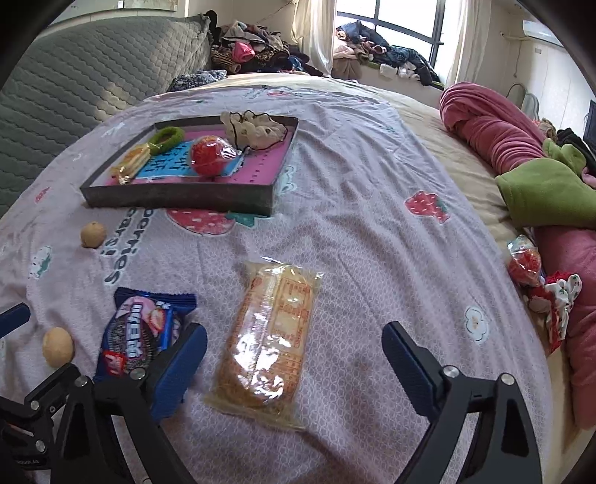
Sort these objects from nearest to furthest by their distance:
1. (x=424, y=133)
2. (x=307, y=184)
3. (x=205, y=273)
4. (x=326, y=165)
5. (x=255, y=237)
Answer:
1. (x=205, y=273)
2. (x=255, y=237)
3. (x=307, y=184)
4. (x=326, y=165)
5. (x=424, y=133)

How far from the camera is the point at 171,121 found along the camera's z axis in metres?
0.34

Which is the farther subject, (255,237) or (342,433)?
(255,237)

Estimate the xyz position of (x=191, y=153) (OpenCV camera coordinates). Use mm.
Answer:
(-120, -123, 222)

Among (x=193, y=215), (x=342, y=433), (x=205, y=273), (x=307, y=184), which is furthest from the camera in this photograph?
(x=307, y=184)

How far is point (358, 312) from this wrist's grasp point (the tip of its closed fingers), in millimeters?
47

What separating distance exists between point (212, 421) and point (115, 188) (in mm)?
278

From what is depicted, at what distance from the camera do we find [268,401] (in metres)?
0.09

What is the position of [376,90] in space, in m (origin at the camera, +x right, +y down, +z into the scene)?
(0.480, -1.022, 1.029)

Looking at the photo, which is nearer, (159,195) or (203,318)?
(203,318)

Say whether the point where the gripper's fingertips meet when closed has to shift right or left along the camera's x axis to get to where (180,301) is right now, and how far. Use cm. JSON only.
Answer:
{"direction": "left", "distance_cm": 7.3}

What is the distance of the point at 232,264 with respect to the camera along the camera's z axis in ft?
0.57

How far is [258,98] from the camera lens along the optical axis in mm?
515

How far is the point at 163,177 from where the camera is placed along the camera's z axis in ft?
0.86

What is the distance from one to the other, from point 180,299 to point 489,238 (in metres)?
0.35

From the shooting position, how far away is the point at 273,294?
0.419 ft

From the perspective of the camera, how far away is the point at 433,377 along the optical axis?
0.06 m

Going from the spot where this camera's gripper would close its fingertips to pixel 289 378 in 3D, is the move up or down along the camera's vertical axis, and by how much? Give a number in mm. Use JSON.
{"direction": "down", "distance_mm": 22}

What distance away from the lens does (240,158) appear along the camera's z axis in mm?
294

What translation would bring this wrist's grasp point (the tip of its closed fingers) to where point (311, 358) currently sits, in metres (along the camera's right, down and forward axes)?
(0.008, 0.023, 0.000)

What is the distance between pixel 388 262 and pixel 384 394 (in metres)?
0.11

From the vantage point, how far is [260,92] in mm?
585

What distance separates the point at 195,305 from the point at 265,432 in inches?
3.52

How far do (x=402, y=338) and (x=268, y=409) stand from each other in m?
0.07

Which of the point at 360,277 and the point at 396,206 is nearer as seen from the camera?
the point at 360,277

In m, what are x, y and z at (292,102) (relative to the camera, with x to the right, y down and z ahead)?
(-0.008, -0.395, 0.473)

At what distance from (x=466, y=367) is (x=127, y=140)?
66.4 centimetres
